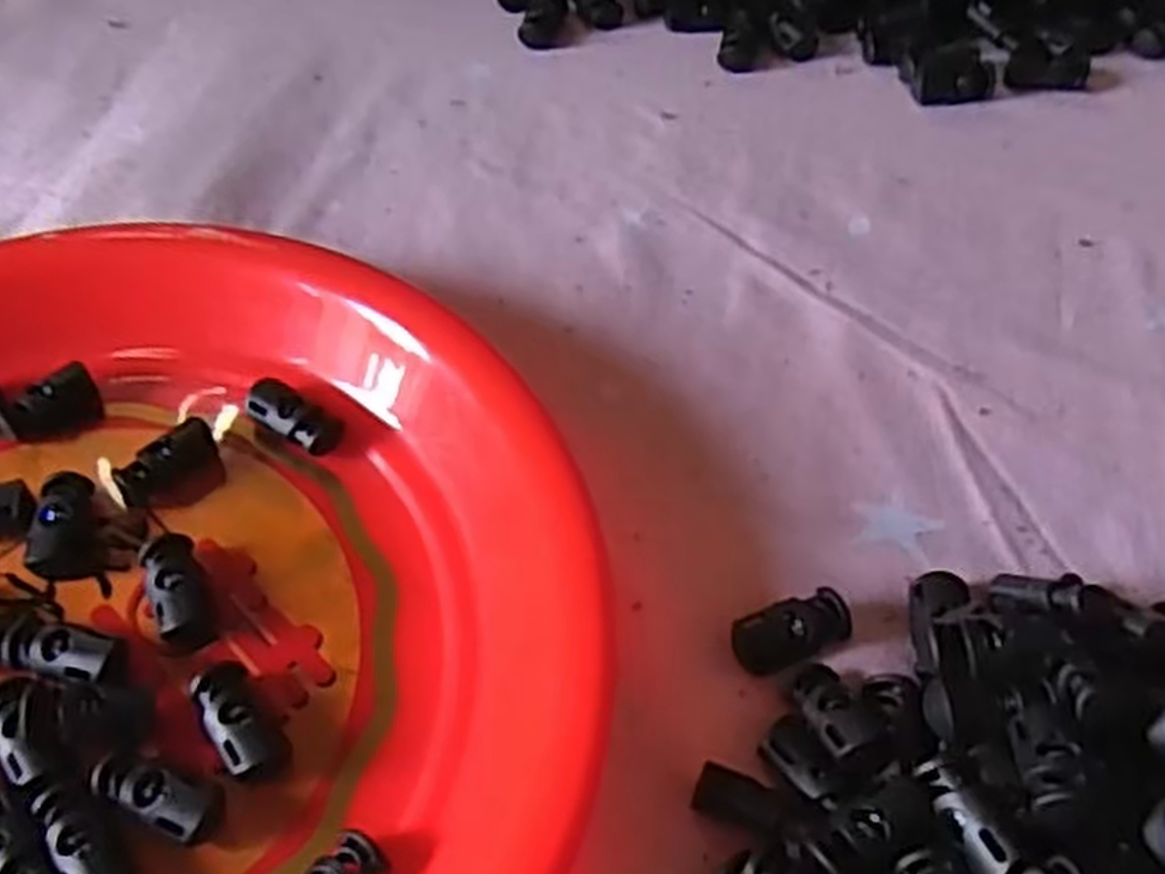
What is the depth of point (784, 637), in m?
0.27
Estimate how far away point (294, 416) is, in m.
0.30
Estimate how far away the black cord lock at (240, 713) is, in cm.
25.4
